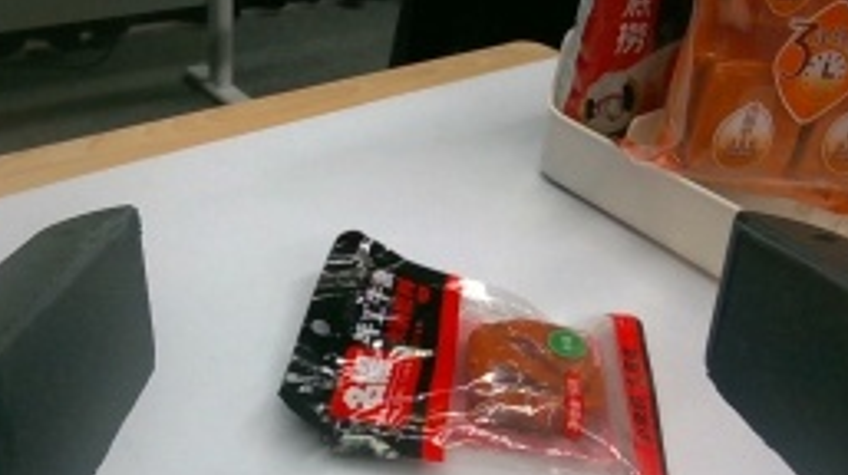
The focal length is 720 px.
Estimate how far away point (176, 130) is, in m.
0.489
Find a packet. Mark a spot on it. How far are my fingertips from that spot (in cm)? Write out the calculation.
Where the fingertips would meet: at (417, 247), depth: about 10.8 cm
Packet: at (430, 367), depth: about 30.1 cm
Forward = object depth - fingertip depth = 30.1 - 10.8 = 19.3 cm
Right of the fingertips: about 1.4 cm
Down from the fingertips: about 4.2 cm
Straight-line distance = sqrt(forward^2 + right^2 + down^2) = sqrt(19.3^2 + 1.4^2 + 4.2^2) = 19.8 cm
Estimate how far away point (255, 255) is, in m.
0.370
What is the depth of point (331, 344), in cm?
30.7
